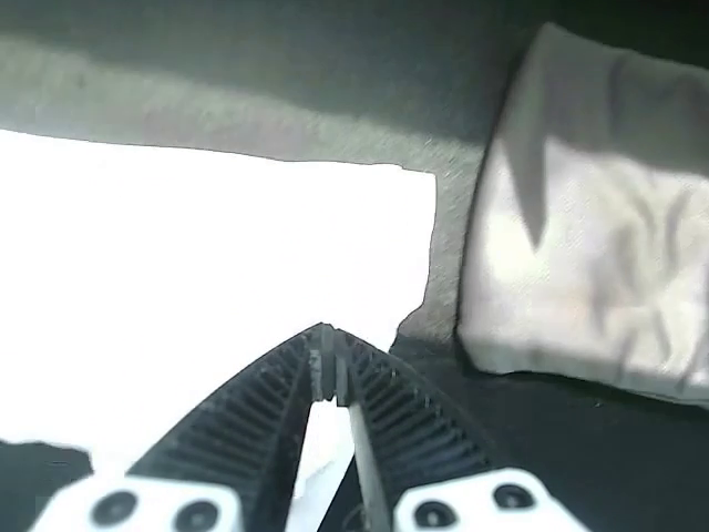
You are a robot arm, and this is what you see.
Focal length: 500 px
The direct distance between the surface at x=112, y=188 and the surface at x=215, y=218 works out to 48 millimetres.
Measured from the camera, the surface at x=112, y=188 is 233 millimetres away.
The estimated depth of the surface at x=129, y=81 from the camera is 230 millimetres.
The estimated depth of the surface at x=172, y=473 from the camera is 81 millimetres.
